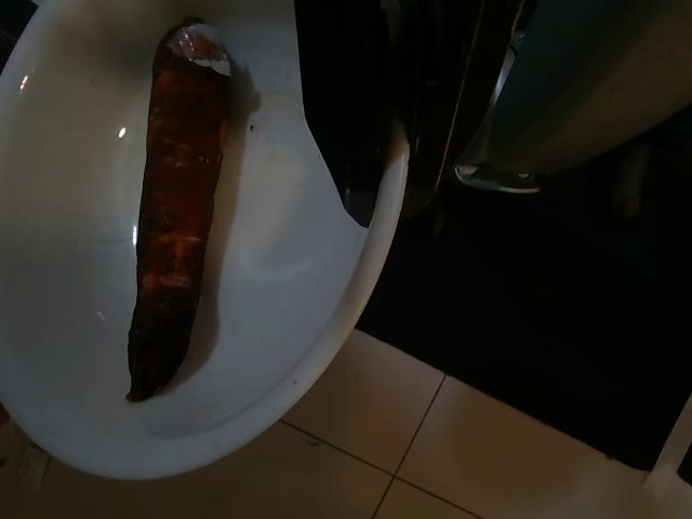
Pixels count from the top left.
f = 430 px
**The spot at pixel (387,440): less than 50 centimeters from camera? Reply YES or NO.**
NO.

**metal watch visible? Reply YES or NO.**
NO.

